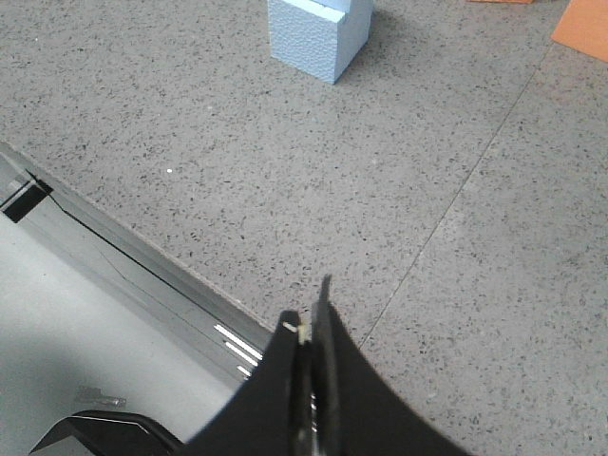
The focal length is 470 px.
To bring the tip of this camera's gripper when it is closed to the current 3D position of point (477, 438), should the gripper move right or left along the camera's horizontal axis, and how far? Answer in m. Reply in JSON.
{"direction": "right", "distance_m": 0.093}

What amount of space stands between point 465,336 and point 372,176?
0.124 meters

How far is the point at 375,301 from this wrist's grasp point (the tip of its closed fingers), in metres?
0.182

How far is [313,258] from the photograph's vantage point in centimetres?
30.5

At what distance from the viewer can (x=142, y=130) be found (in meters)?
0.353

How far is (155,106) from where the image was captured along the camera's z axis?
0.363 m

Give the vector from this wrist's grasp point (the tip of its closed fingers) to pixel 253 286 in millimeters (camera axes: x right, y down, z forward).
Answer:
(-33, 12, 179)

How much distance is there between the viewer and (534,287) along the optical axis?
29.8cm

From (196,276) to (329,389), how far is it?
0.230 metres

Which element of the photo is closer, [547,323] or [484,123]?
[547,323]

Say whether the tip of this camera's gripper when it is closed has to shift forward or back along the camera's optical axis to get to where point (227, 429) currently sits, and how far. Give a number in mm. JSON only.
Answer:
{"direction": "back", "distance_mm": 49}

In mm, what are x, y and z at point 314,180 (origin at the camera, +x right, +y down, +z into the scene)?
(10, -26, 334)

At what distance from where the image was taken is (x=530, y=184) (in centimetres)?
33.4

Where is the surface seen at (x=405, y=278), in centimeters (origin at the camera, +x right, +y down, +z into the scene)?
(6.7, 4.0, 29.9)

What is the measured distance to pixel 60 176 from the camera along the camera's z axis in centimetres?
33.3

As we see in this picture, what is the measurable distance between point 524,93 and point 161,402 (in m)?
0.968

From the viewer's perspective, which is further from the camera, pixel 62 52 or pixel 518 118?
pixel 62 52

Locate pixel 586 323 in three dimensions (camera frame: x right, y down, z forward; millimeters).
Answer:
(174, 65, 287)

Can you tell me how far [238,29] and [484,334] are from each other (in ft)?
1.014

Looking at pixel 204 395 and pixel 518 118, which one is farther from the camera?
pixel 204 395

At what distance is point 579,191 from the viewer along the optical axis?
1.091 feet

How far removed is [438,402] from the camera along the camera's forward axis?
26.4 cm

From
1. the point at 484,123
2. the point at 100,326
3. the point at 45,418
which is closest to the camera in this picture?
the point at 484,123

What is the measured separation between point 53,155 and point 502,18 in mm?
387

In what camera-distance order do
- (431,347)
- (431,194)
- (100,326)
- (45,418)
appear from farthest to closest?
(100,326) > (45,418) > (431,194) > (431,347)

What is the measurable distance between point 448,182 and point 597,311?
0.121m

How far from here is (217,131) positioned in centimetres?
35.3
